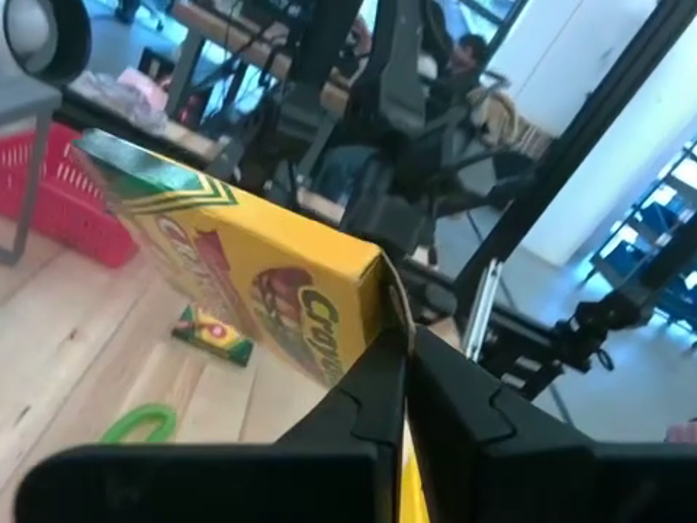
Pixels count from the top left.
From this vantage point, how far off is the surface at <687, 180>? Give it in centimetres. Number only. 390.3
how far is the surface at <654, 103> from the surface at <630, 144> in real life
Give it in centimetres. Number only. 32.8
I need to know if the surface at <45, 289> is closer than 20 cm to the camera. no
